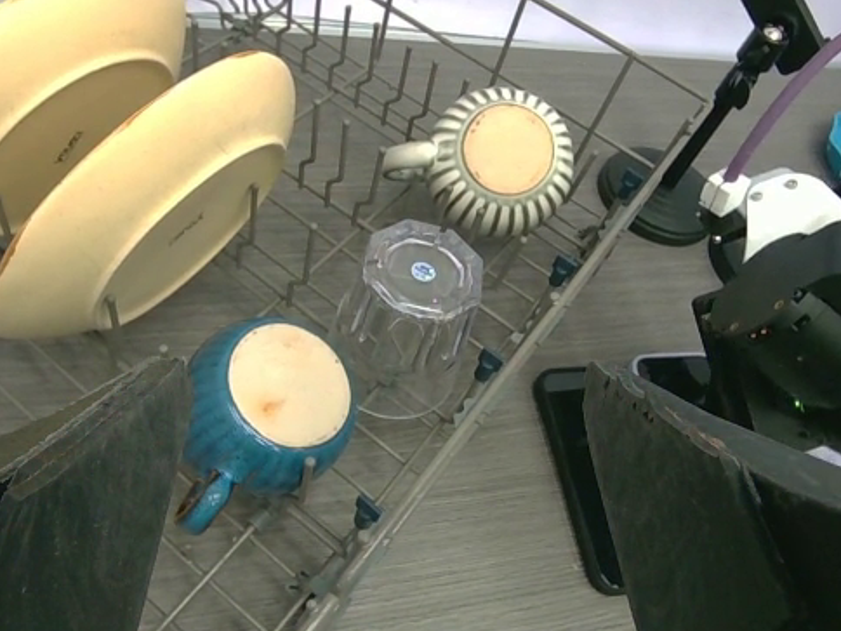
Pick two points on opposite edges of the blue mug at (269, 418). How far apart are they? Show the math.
Actual size: about 8.1 cm
Endpoints: (263, 494), (279, 319)
Apparent size = sqrt((279 - 263)^2 + (494 - 319)^2) = 176 px
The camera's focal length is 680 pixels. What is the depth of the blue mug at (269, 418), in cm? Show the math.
Depth = focal length * actual size / apparent size = 680 * 8.1 / 176 = 31.3 cm
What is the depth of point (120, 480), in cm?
11.0
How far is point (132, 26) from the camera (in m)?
0.33
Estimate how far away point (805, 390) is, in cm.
28.1
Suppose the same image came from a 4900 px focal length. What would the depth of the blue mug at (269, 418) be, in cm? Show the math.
Depth = focal length * actual size / apparent size = 4900 * 8.1 / 176 = 225.5 cm
